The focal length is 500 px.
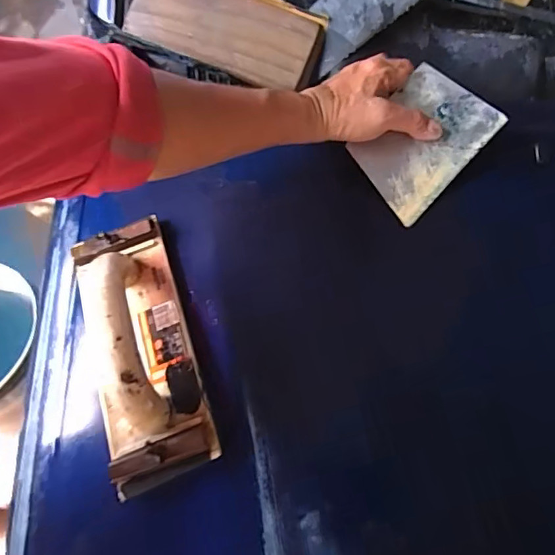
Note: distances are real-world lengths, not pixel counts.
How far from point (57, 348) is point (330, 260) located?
0.916ft

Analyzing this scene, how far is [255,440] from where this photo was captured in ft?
1.355

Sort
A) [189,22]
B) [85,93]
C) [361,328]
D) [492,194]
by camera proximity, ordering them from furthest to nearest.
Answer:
[189,22], [361,328], [492,194], [85,93]

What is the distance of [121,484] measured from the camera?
1.344 feet

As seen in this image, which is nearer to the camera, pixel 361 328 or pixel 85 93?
pixel 85 93

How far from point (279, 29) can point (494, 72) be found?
0.889 feet

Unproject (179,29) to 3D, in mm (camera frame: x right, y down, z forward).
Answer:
(-116, -301, 601)

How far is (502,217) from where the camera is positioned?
0.502m

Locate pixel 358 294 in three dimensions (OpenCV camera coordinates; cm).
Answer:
(9.0, 1.7, 54.2)

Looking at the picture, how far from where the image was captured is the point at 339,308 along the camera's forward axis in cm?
54.5

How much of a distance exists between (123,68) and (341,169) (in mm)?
240

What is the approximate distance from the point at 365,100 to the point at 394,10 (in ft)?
0.642

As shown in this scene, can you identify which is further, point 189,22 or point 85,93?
point 189,22

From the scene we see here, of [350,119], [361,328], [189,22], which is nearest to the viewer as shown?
[350,119]

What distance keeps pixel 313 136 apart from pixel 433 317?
9.44 inches

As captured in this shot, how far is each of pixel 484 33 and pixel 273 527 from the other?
57.9 centimetres

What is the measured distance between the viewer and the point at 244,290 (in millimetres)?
533

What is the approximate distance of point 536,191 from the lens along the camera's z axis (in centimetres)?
48.7

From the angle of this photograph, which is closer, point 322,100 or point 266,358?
point 322,100

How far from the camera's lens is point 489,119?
1.513 feet

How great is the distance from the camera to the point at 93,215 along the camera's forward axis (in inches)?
21.66

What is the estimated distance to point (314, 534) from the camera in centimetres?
38.3

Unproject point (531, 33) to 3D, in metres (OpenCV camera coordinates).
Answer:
(0.317, -0.305, 0.566)
